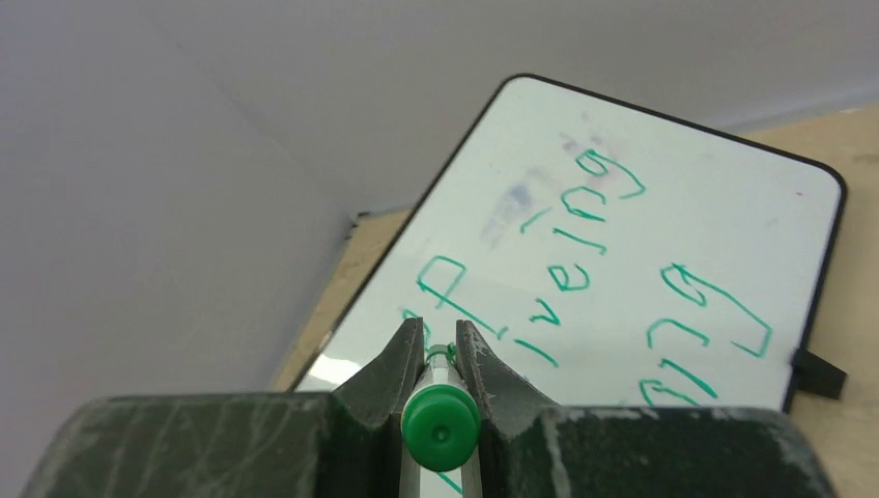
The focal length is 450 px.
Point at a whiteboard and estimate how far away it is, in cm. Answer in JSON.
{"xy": [618, 233], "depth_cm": 34.9}
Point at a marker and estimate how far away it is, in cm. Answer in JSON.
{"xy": [441, 412], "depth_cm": 7.0}
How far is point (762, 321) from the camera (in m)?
0.306
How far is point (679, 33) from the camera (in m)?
0.449
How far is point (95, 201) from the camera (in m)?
0.580
